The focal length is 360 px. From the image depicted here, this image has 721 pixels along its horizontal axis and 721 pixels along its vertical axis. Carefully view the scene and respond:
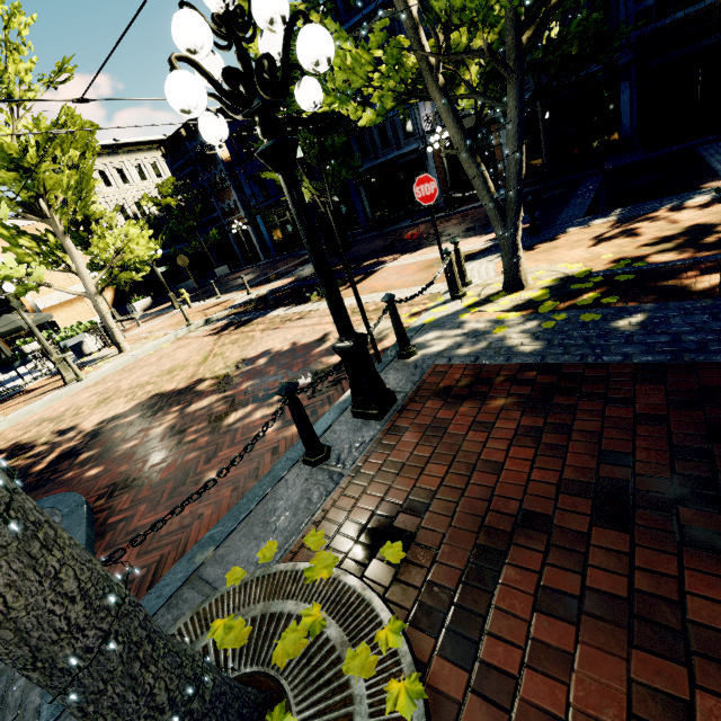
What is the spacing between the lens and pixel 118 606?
1260 millimetres

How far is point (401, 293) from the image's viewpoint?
813 centimetres

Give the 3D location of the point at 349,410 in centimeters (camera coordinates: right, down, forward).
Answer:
(-12, 56, 405)

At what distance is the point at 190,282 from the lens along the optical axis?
1156 inches

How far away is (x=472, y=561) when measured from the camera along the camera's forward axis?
2121 mm

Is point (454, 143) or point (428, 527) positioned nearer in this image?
point (428, 527)

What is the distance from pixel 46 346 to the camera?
10625mm

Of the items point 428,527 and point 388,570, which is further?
point 428,527

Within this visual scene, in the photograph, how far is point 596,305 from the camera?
4379 millimetres

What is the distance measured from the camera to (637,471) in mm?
2273

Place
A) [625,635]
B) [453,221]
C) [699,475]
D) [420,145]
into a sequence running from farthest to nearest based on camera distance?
[420,145]
[453,221]
[699,475]
[625,635]

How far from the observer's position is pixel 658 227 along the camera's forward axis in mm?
6098

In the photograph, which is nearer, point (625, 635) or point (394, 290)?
point (625, 635)

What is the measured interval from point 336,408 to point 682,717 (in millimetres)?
3283

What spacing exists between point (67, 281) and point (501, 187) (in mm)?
33111

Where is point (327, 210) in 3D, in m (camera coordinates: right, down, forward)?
(-0.38, -1.71, 4.10)

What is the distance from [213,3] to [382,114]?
306 centimetres

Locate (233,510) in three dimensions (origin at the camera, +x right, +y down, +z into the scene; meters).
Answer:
(-1.11, 1.32, 3.16)

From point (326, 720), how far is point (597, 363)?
3361mm

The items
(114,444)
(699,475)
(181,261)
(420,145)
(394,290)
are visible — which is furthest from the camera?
(420,145)

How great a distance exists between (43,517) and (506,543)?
87.1 inches

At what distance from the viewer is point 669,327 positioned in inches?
136

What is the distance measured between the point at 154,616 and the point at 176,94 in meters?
3.43
